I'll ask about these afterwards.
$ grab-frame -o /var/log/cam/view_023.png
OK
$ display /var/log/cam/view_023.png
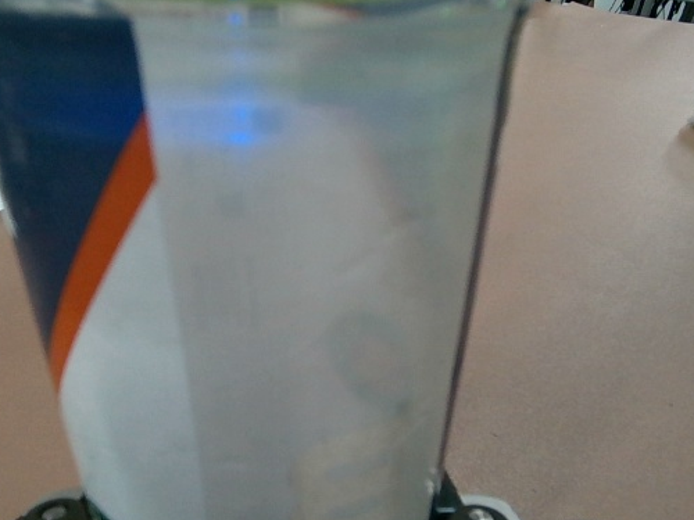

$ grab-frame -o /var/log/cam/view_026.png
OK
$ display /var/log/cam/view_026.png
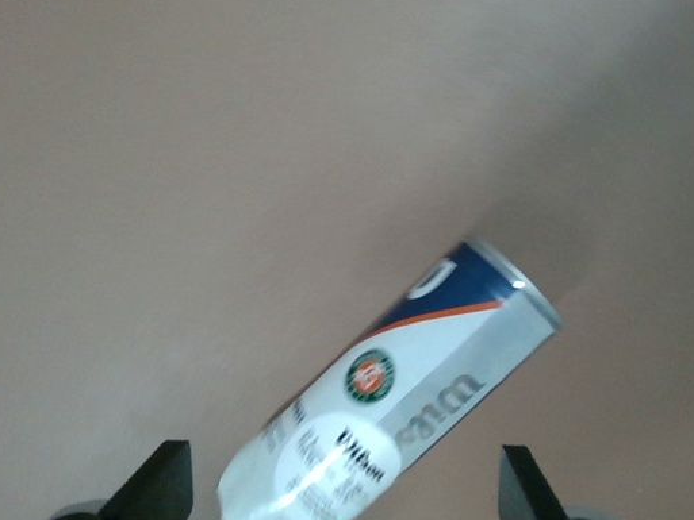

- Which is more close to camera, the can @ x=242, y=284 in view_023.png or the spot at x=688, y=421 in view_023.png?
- Between the spot at x=688, y=421 in view_023.png and the can @ x=242, y=284 in view_023.png, the nearer to the camera turns out to be the can @ x=242, y=284 in view_023.png.
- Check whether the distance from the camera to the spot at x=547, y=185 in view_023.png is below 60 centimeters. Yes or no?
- yes
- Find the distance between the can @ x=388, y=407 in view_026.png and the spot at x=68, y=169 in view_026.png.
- The can @ x=388, y=407 in view_026.png and the spot at x=68, y=169 in view_026.png sit about 24.6 centimeters from each other.
